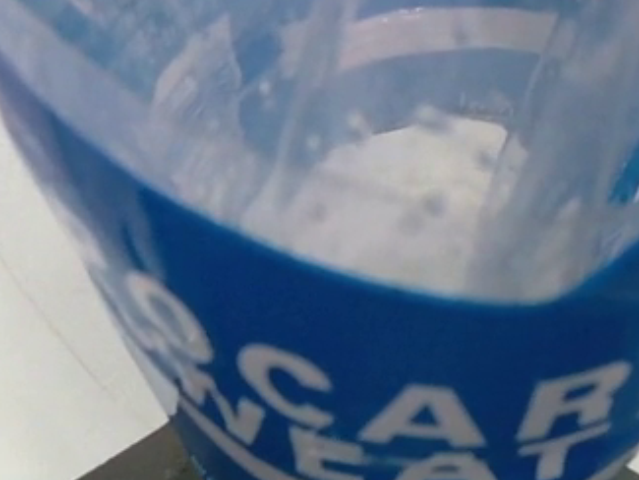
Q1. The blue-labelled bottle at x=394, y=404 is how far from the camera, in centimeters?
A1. 4.0cm

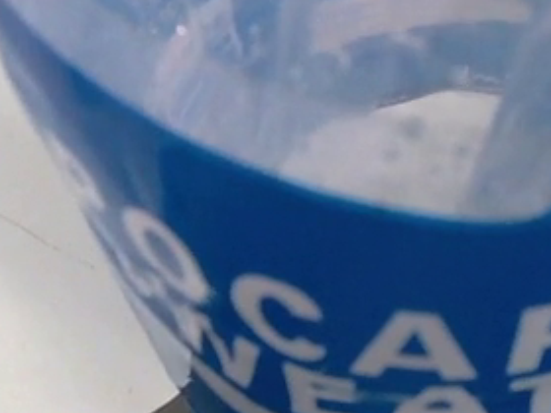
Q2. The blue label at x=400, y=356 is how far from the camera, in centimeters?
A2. 3.8cm

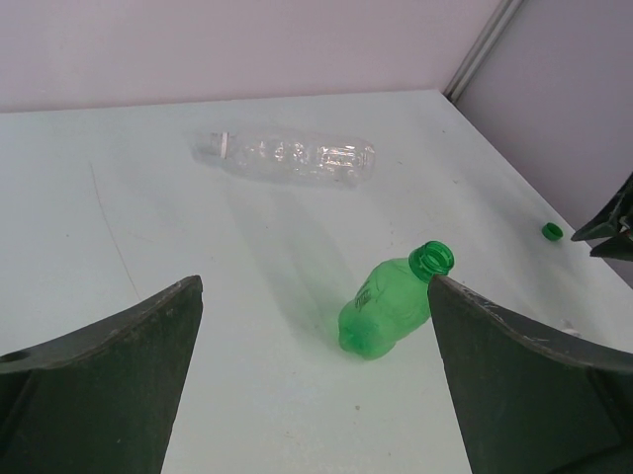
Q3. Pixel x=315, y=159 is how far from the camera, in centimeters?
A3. 49.1cm

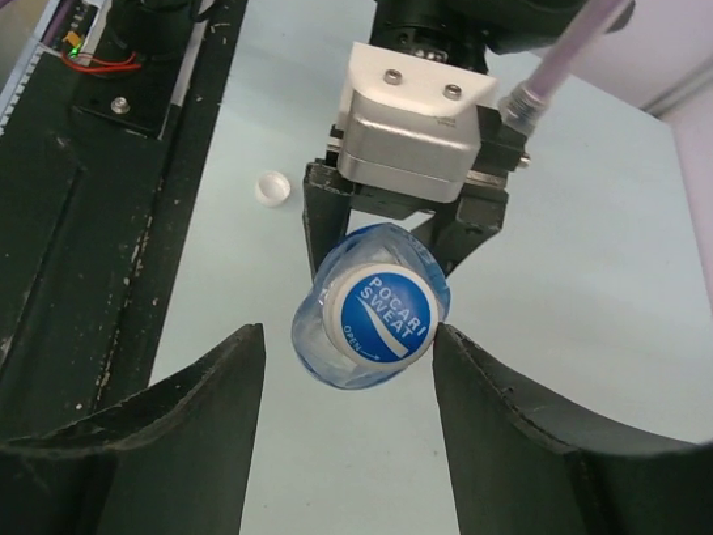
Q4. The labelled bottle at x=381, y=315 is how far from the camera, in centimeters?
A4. 13.1cm

